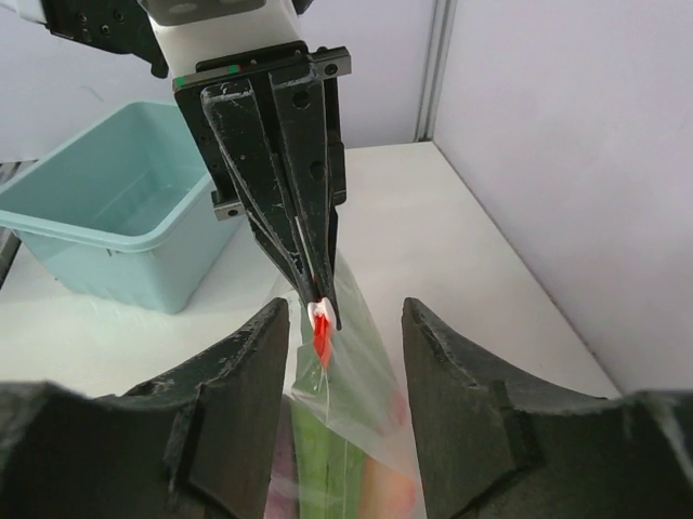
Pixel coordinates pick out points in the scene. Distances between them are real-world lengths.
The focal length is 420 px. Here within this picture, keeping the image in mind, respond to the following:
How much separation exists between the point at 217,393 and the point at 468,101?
2.431ft

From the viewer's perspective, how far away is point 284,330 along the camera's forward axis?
0.447ft

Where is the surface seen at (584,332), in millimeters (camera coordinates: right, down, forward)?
(295, 92, 528)

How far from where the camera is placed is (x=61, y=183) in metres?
0.52

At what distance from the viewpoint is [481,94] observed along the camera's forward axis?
2.213 feet

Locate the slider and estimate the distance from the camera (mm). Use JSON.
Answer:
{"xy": [321, 314], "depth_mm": 202}

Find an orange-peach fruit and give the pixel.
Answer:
(395,491)

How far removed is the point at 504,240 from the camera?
0.65 m

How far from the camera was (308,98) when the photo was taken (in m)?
0.18

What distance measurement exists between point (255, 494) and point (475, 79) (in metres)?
0.72

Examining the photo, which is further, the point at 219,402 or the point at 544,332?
the point at 544,332

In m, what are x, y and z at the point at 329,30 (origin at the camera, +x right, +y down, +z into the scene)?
(-0.035, -0.390, 0.717)

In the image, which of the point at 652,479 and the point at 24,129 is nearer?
the point at 652,479

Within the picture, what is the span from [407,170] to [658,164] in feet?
1.41

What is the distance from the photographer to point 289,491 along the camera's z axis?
0.29 metres

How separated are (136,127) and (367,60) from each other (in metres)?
0.41

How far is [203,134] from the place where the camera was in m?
0.19

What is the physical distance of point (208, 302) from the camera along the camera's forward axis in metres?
0.54
